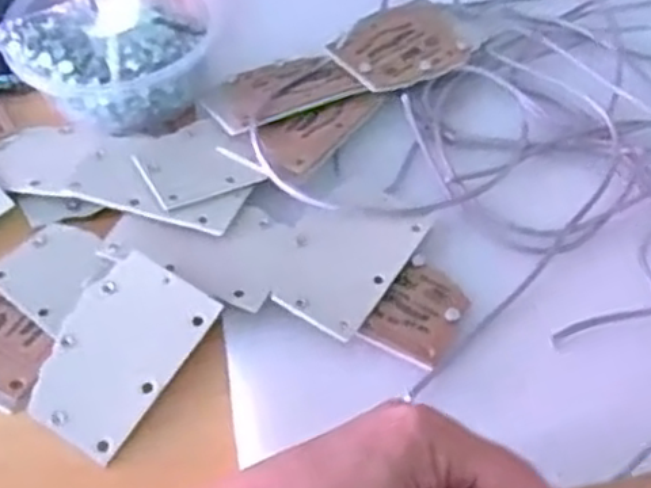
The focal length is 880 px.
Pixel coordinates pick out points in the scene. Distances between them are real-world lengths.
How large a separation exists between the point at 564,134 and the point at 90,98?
24.9cm

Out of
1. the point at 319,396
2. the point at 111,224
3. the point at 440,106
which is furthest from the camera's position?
the point at 440,106

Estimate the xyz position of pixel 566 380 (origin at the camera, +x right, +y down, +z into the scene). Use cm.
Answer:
(10.8, 6.1, 38.6)

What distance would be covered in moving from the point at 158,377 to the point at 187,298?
0.04m

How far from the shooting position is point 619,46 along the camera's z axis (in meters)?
0.52

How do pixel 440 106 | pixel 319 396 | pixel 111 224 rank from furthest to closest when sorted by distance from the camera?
1. pixel 440 106
2. pixel 111 224
3. pixel 319 396

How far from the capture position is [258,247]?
1.393 feet

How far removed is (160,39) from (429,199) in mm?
161

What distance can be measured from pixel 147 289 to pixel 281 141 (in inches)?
4.22

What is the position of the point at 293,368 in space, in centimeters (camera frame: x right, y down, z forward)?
(-1.4, 5.5, 39.1)

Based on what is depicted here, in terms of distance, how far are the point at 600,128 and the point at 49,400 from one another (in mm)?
310

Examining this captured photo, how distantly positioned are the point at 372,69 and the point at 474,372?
0.18 m

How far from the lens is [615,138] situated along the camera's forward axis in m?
0.47

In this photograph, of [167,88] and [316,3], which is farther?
[316,3]

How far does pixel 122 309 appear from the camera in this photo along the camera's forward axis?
1.322ft

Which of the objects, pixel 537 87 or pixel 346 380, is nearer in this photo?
pixel 346 380

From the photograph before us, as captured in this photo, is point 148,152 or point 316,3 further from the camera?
point 316,3

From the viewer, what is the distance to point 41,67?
45.4 cm

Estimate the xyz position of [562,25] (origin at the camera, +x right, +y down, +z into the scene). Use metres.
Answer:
(0.143, -0.132, 0.526)

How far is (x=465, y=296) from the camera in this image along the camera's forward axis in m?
0.41

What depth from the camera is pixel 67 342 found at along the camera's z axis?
15.70 inches

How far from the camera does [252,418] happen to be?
382 mm

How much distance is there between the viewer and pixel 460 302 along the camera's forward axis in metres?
0.41
